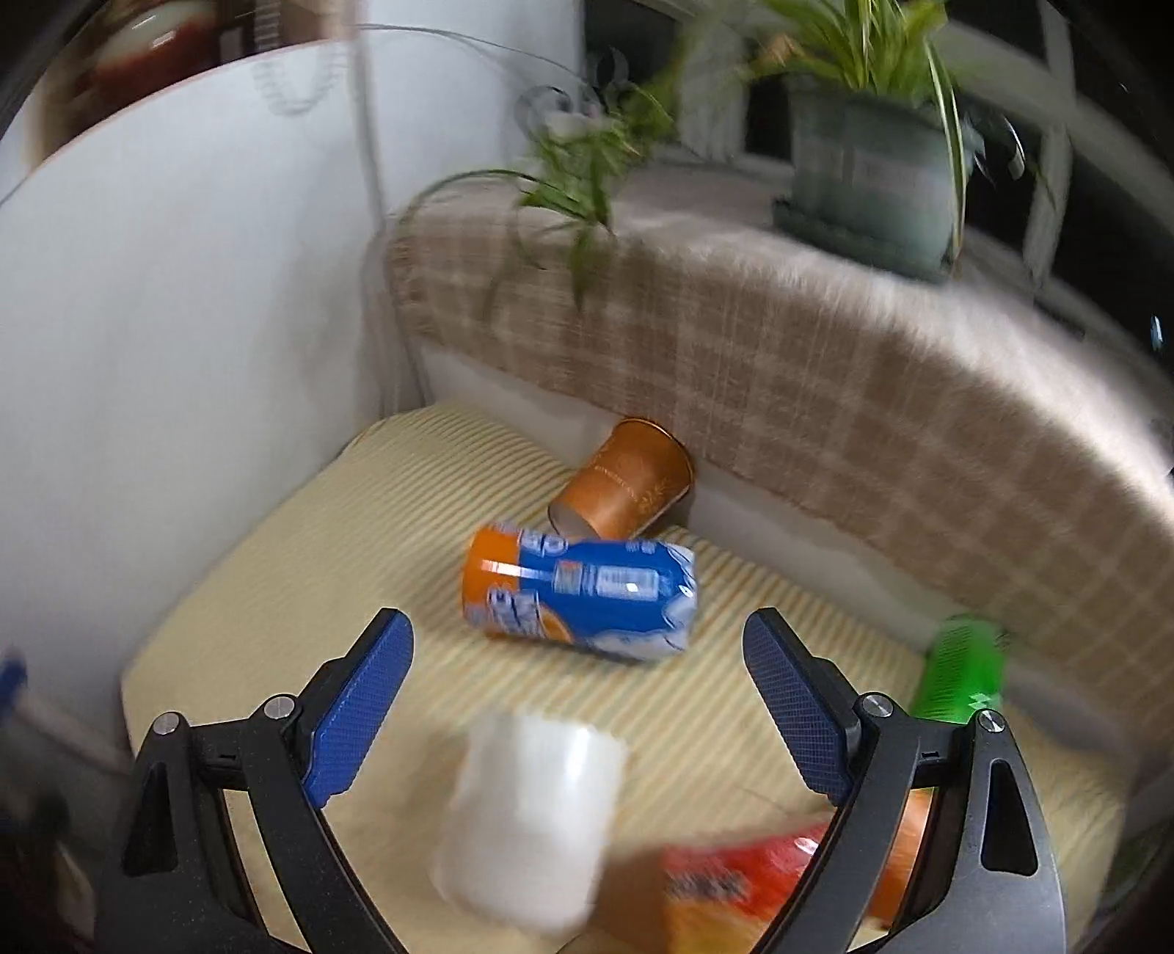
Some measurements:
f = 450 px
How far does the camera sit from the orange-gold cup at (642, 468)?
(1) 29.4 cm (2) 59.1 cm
1

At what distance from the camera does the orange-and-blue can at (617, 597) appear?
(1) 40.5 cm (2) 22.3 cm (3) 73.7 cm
2

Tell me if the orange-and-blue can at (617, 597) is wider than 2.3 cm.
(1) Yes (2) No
1

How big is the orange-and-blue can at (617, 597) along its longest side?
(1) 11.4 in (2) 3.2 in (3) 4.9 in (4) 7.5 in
3

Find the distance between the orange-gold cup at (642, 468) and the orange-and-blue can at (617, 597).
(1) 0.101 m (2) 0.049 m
1

